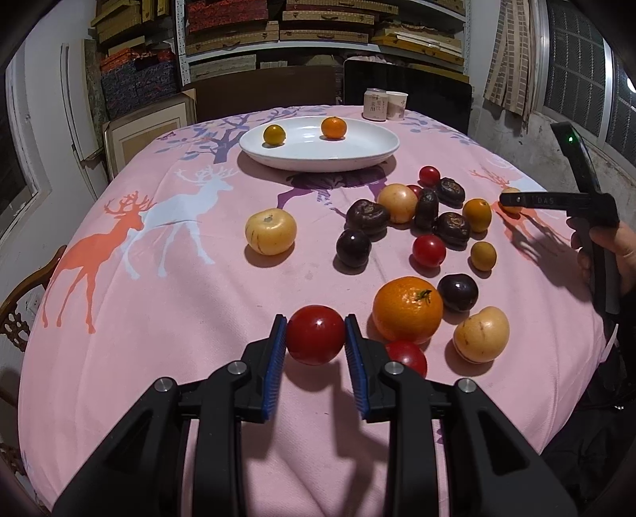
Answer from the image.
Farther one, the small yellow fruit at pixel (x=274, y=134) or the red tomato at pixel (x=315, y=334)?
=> That would be the small yellow fruit.
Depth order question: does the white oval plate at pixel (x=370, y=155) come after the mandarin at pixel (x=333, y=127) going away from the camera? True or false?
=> false
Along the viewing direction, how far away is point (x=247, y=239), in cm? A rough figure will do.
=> Approximately 20 cm.
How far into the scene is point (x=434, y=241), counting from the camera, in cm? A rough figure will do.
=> Roughly 19 cm.
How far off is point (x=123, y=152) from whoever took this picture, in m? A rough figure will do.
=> About 1.03 m.
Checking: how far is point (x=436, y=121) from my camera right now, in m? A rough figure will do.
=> Maybe 0.61 m.
